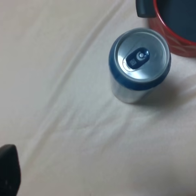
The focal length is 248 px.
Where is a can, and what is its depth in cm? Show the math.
Pixel: (140, 65)
Opposite edges: (109, 68), (170, 62)
Apparent span = sqrt((170 - 109)^2 + (68 - 62)^2) = 61 px
Physical span: about 6.1 cm
Depth = focal length * physical span / apparent span = 248 * 6.1 / 61 = 24.8 cm
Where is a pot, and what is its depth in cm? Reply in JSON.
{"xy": [185, 46], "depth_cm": 36.9}
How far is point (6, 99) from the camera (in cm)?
40.7
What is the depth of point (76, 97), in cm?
40.8
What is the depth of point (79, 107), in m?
0.406
